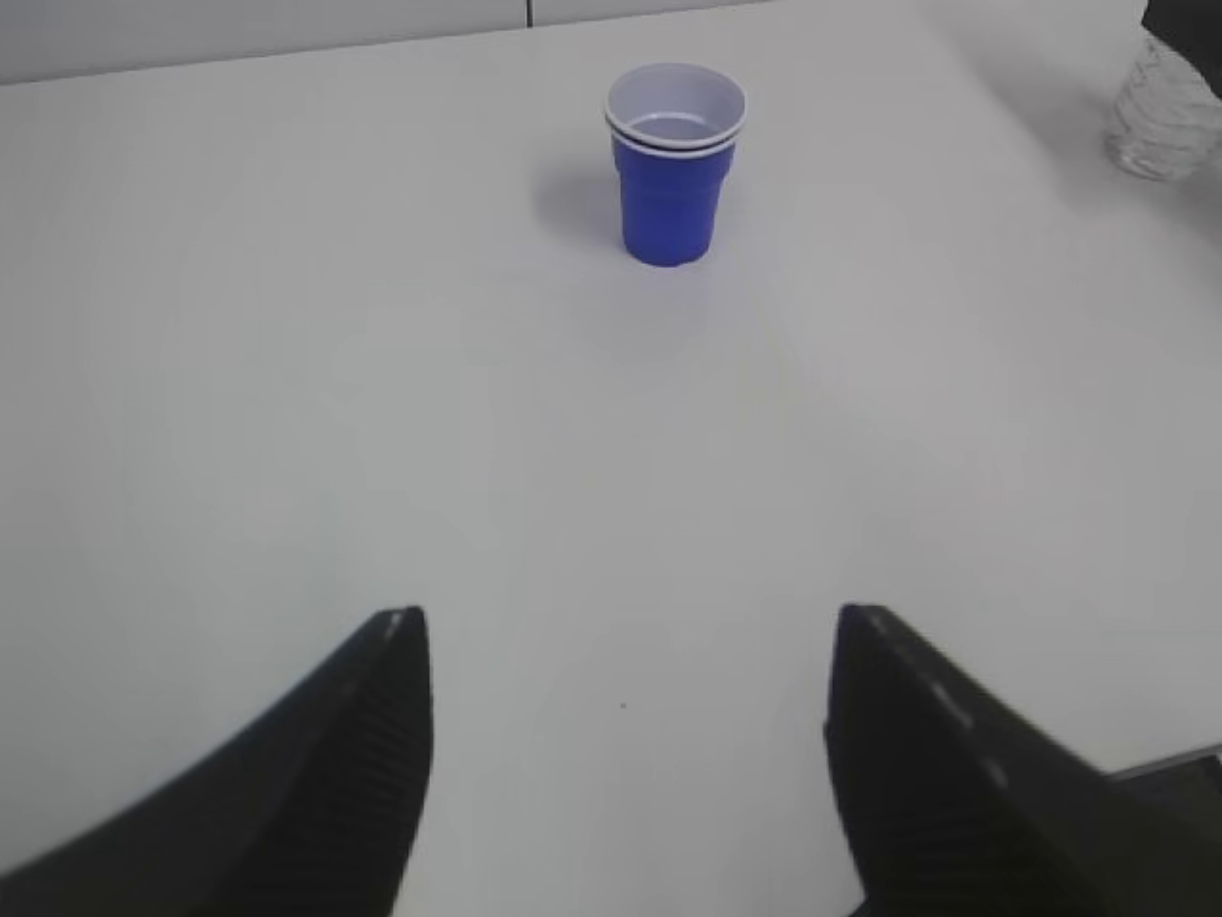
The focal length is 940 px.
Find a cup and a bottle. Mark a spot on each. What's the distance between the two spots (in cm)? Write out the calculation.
Cup: pixel (676, 115), depth: about 51.3 cm
Bottle: pixel (1165, 125), depth: about 54.8 cm
Offset across the image: about 28.5 cm
Depth offset = 54.8 - 51.3 = 3.5 cm
Total distance = sqrt(offset across the image^2 + depth offset^2) = sqrt(28.5^2 + 3.5^2) = 28.7 cm
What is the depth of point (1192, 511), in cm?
42.6
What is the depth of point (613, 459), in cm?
44.1
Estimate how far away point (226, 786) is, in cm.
7.9
